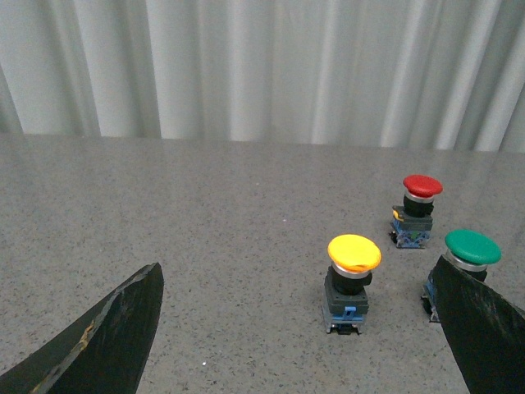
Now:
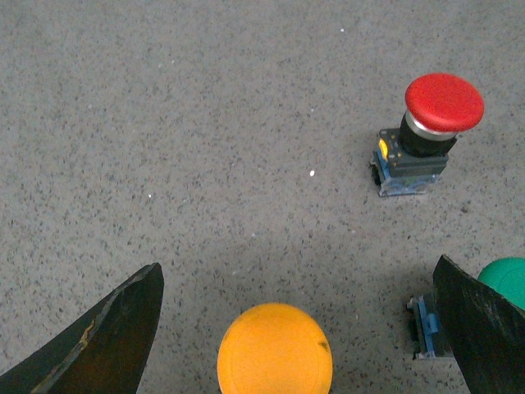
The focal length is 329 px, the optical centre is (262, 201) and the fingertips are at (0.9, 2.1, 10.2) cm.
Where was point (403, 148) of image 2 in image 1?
[406, 213]
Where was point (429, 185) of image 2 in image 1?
[426, 241]
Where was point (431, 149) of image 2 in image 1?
[421, 210]
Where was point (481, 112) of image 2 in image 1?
[442, 186]
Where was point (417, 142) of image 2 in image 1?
[413, 205]
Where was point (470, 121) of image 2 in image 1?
[437, 190]
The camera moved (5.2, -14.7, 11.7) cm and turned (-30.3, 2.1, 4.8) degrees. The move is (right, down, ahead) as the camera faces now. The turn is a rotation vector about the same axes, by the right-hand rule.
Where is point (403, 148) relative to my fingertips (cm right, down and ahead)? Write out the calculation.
Match in image 1: (406, 213)
Lens distortion: small
With the camera's turn undone = (406, 213) rotated by (30.3, -2.1, -4.8) degrees = (404, 12)
Parallax in y = 12 − 148 = -136 px
Pixels from centre = 12 − 201 = -189 px
Depth = (focal length × move down − pixels from centre × move ahead) ÷ parallax = (329 × (-14.7) − (-189) × 11.7) ÷ (-136) = (-4836.3 − (-2211.3)) ÷ (-136) = -2625 ÷ (-136) = 19.3 cm
Right of the camera = (x − centre x) × depth ÷ focal length = (403 − 262) × 19.3 ÷ 329 = 8.3 cm
Down from the camera = (y − centre y) × depth ÷ focal length = (148 − 201) × 19.3 ÷ 329 = -3.1 cm
From the fingertips = (right, down, depth) − fingertips = (8.3, -3.1, 19.3) − (0.9, 2.1, 10.2) = (7.4, -5.2, 9.1) cm
Between the fingers? no
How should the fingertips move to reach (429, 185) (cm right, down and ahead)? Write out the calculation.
Match in image 1: (426, 241)
Lens distortion: small
With the camera's turn undone = (426, 241) rotated by (30.3, -2.1, -4.8) degrees = (420, 45)
Parallax in y = 45 − 185 = -140 px
Pixels from centre = 45 − 201 = -156 px
Depth = (focal length × move down − pixels from centre × move ahead) ÷ parallax = (329 × (-14.7) − (-156) × 11.7) ÷ (-140) = (-4836.3 − (-1825.2)) ÷ (-140) = -3011.1 ÷ (-140) = 21.5 cm
Right of the camera = (x − centre x) × depth ÷ focal length = (429 − 262) × 21.5 ÷ 329 = 10.9 cm
Down from the camera = (y − centre y) × depth ÷ focal length = (185 − 201) × 21.5 ÷ 329 = -1.0 cm
From the fingertips = (right, down, depth) − fingertips = (10.9, -1.0, 21.5) − (0.9, 2.1, 10.2) = (10.0, -3.1, 11.3) cm
Between the fingers? no
